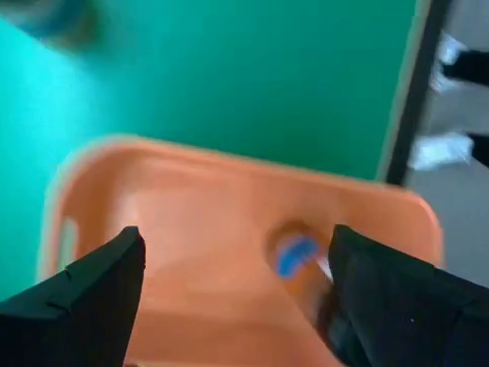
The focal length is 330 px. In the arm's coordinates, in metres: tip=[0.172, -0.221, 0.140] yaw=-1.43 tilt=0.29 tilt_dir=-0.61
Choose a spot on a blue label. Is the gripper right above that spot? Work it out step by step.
Blue label: at (292, 255)
Where the gripper would land: (184, 188)
Offset right in the image ~ 0.073 m
Offset up in the image ~ -0.046 m
Image right, in the arm's axes = (cos(yaw), sin(yaw)) = (cos(-1.43), sin(-1.43)) = (0.140, -0.990)
Image up, in the arm's axes = (-sin(yaw), cos(yaw)) = (0.990, 0.140)
Move = offset right * image right + offset up * image up = 0.073 * (0.140, -0.990) + (-0.046) * (0.990, 0.140) = (-0.035, -0.079) m
Goal = tip + move = (0.172, -0.221) + (-0.035, -0.079) = (0.137, -0.300) m
Length of the move = sqrt((-0.035)**2 + (-0.079)**2) = 0.086 m
Lined up (within 0.02 m)? 0.086 >= 0.02, so no
